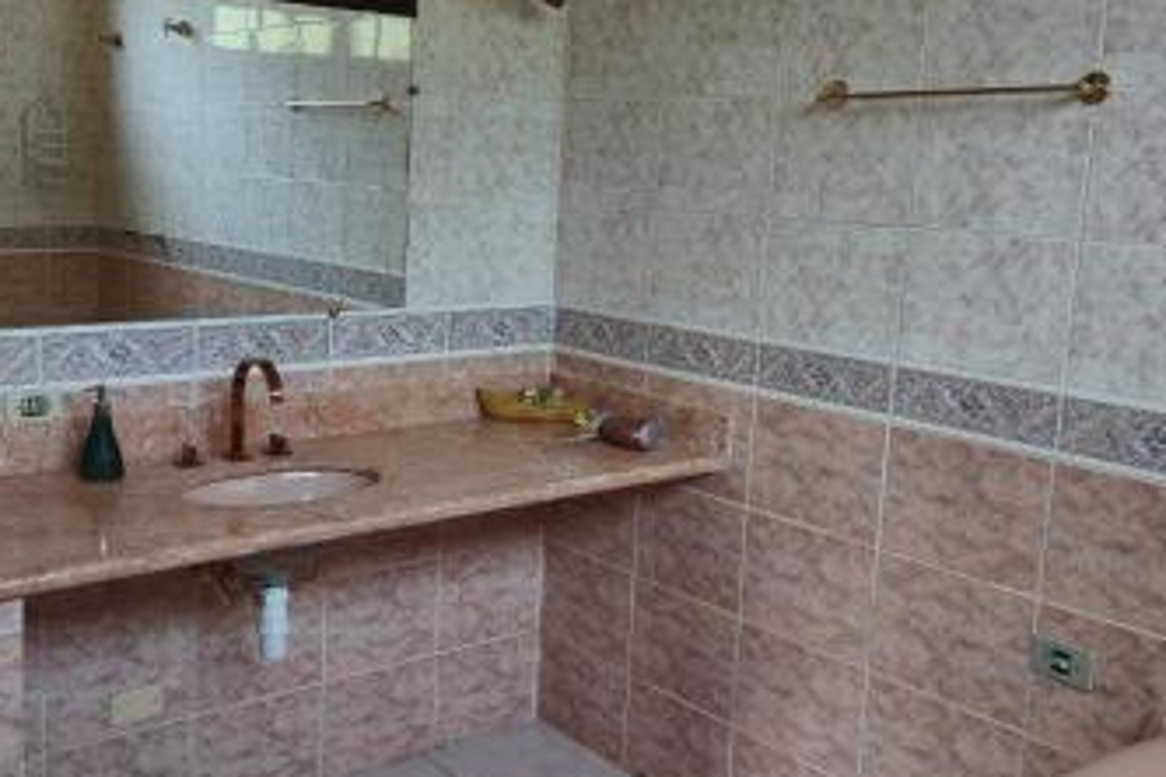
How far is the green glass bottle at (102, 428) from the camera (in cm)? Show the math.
Opposite edges: (101, 384), (101, 483)
True span ≈ 18.3 cm
Apparent span = 483 - 384 = 99 px
Focal length ≈ 1280 px
Depth = focal length * true span / apparent span = 1280 * 18.3 / 99 = 236.6 cm
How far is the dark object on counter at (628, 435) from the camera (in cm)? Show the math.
Opposite edges: (596, 428), (662, 435)
True span ≈ 14.5 cm
Apparent span = sqrt((662 - 596)^2 + (435 - 428)^2) = 66 px
Depth = focal length * true span / apparent span = 1280 * 14.5 / 66 = 281.2 cm
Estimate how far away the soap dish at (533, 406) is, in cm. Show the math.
Opposite edges: (476, 406), (591, 407)
True span ≈ 26.8 cm
Apparent span = sqrt((591 - 476)^2 + (407 - 406)^2) = 115 px
Depth = focal length * true span / apparent span = 1280 * 26.8 / 115 = 298.3 cm
